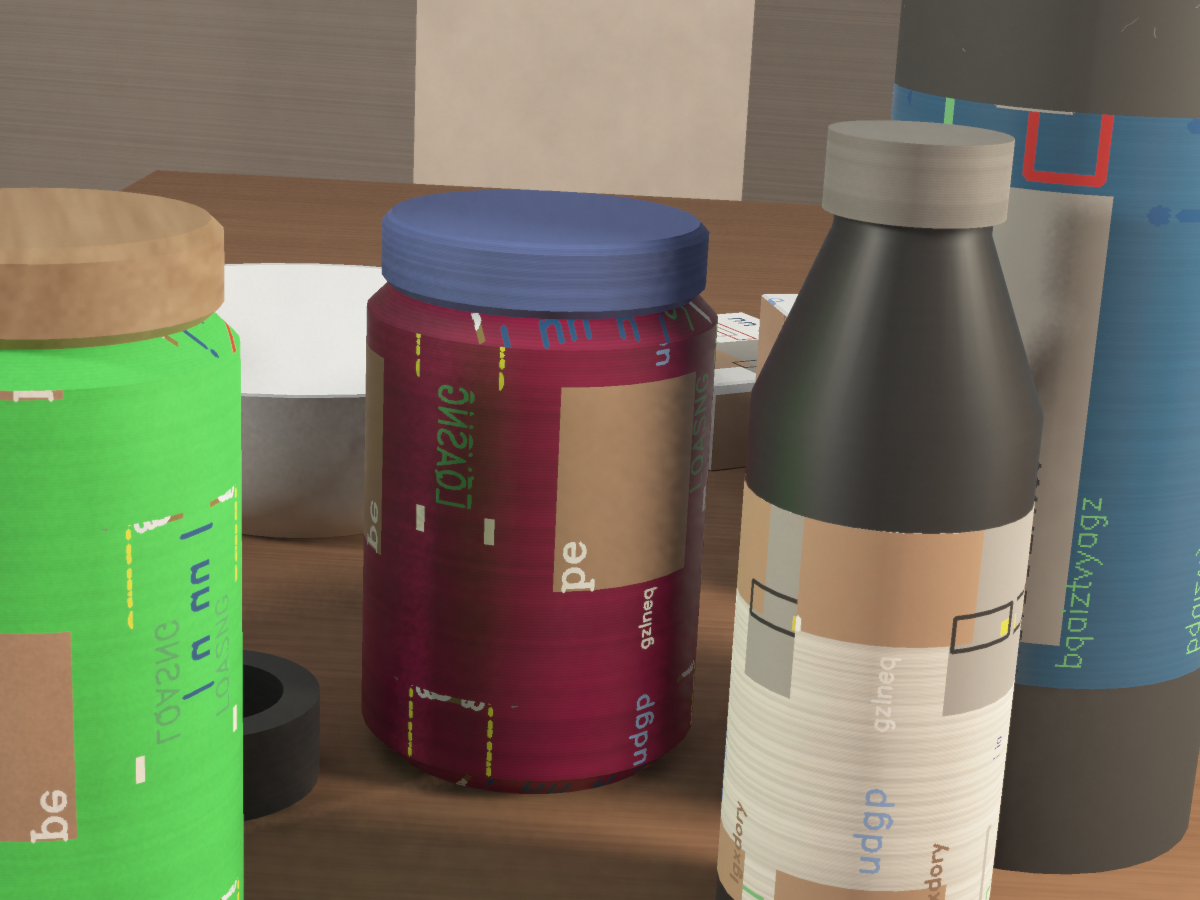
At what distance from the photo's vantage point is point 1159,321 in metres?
0.362

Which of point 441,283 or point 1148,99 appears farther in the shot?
point 441,283

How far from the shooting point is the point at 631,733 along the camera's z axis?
414 millimetres

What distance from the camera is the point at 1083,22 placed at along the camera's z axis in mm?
347

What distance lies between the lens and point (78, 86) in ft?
9.847

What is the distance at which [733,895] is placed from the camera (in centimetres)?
34.7

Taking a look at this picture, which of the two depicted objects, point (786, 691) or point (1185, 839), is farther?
point (1185, 839)

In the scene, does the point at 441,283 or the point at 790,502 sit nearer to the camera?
the point at 790,502

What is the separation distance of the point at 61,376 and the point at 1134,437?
7.71 inches

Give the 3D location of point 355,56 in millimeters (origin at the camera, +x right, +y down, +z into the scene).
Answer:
(-359, -577, 2893)

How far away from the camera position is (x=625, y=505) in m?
0.397

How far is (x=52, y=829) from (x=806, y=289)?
14.7 cm

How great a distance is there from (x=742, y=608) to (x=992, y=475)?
0.050 meters

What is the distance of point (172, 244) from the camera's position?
11.59 inches

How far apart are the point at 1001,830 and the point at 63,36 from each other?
9.288 feet

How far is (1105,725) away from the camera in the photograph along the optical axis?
1.262 feet

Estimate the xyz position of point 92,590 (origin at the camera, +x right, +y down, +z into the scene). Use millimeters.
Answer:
(-76, 21, 295)
